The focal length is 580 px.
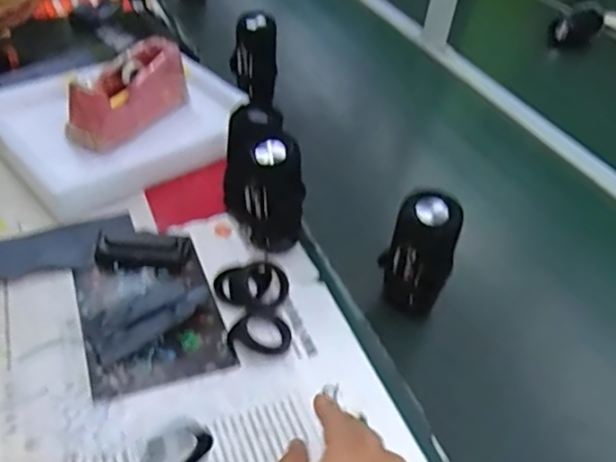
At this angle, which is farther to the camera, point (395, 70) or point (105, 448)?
point (395, 70)

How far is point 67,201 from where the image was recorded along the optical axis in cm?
75.5

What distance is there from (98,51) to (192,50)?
18.2 centimetres

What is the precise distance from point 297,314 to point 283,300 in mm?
24

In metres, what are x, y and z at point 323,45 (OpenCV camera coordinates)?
(0.034, -0.410, 1.290)

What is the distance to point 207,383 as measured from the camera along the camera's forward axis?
1.868 feet

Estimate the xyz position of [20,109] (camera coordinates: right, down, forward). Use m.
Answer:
(-0.450, -0.190, 0.892)

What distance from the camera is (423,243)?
0.611 metres

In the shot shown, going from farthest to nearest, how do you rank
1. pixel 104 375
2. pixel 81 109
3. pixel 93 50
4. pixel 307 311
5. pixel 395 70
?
pixel 395 70
pixel 93 50
pixel 81 109
pixel 307 311
pixel 104 375

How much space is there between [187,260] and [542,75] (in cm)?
113.9

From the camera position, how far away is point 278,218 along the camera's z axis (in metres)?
0.675

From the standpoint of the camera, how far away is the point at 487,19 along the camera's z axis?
2.060 meters

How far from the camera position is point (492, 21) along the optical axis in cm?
208.6

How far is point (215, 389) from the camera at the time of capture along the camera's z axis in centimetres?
56.5

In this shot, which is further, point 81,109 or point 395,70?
point 395,70

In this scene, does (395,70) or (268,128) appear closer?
(268,128)

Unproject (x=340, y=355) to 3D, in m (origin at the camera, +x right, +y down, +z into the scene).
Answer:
(0.034, 0.130, 0.615)

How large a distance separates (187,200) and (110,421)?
383 millimetres

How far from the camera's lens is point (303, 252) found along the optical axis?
72.0 cm

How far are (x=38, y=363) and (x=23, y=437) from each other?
0.081 meters

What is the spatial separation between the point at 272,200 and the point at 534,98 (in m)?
1.055

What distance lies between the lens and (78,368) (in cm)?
56.2

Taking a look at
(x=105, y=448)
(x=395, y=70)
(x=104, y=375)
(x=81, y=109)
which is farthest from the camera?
(x=395, y=70)
